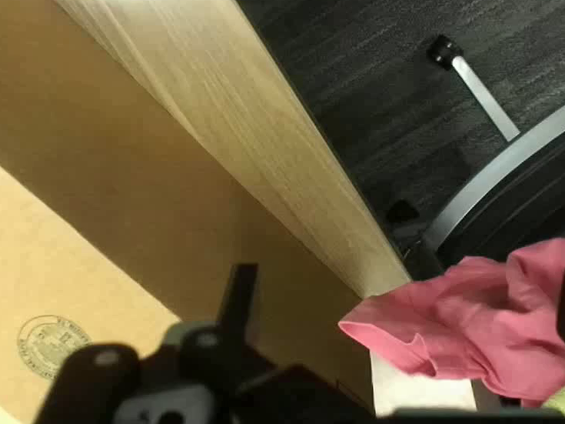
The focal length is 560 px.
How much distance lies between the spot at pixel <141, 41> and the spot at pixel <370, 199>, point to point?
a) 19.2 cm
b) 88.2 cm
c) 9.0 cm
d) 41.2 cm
b
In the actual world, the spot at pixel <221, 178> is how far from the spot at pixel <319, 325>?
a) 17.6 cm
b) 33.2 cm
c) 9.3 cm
a
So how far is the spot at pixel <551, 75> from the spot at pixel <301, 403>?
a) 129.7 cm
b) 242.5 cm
a
